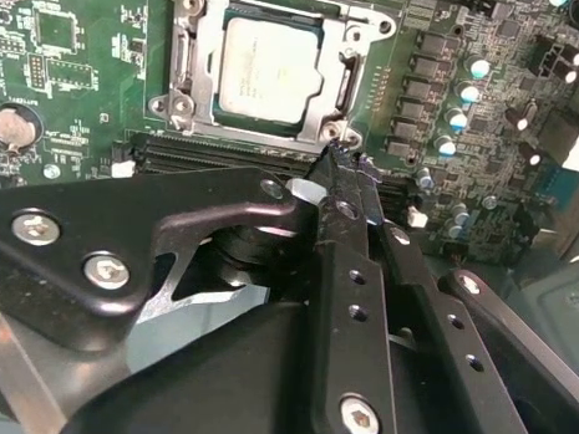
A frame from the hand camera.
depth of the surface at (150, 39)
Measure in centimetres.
21.5 centimetres from the camera.

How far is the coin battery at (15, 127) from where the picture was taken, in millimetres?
About 233 millimetres from the camera.

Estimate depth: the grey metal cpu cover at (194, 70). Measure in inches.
8.5 inches.

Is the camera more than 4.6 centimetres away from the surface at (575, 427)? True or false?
True

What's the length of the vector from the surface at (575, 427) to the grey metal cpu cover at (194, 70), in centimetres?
It comes to 18.9 centimetres.

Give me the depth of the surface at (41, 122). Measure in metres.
It's roughly 0.238 metres from the lens.

